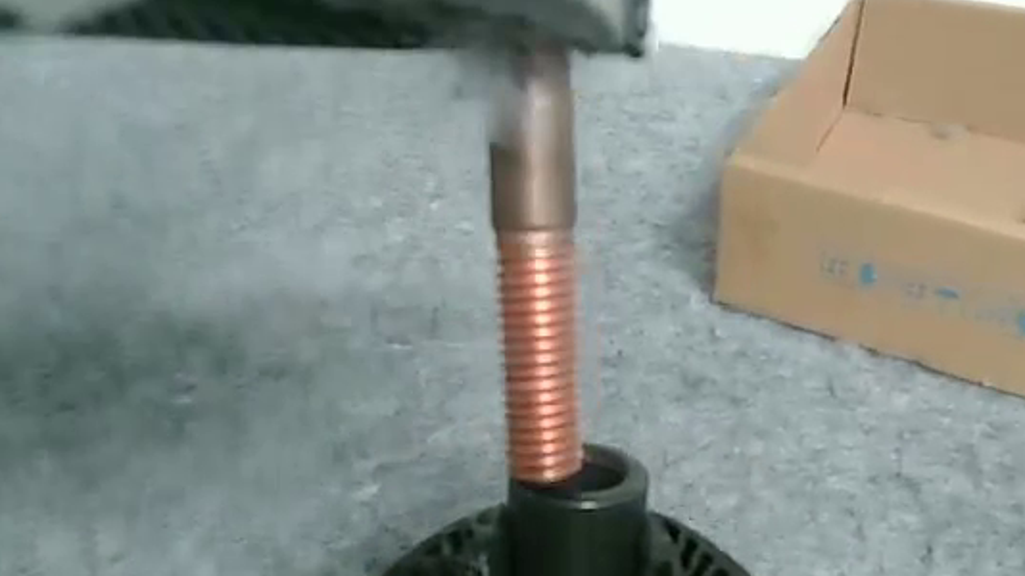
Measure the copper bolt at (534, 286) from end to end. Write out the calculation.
Actual size ~ 5.2 cm
Edges: (530, 51), (539, 482)
Size in pixels = sqrt((539 - 530)**2 + (482 - 51)**2) = 431 px
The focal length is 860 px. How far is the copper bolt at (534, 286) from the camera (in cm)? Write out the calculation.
Distance = focal length * actual size / size in pixels = 860 * 5.2 / 431 = 10.4 cm
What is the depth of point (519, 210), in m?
0.106
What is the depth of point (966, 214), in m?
0.224
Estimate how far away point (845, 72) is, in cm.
36.1
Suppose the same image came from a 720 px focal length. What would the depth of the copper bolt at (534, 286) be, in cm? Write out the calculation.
Distance = focal length * actual size / size in pixels = 720 * 5.2 / 431 = 8.7 cm
